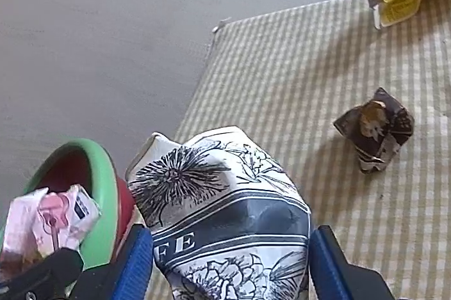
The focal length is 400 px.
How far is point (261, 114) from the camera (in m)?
0.369
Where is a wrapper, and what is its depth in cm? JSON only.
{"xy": [229, 245], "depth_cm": 11.1}
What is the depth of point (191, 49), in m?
0.687
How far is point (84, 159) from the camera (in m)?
0.459
